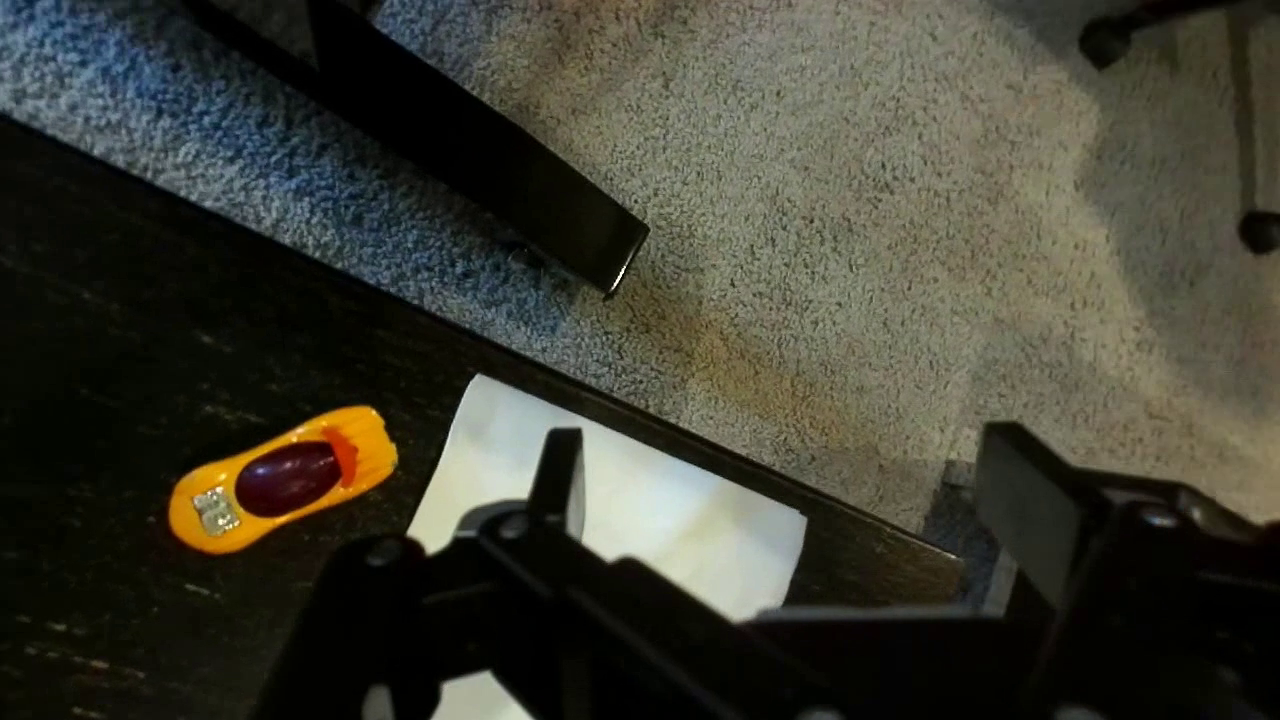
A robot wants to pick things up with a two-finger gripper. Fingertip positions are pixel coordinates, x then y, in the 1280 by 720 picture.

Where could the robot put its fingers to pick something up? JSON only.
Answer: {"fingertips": [[257, 408], [317, 540]]}

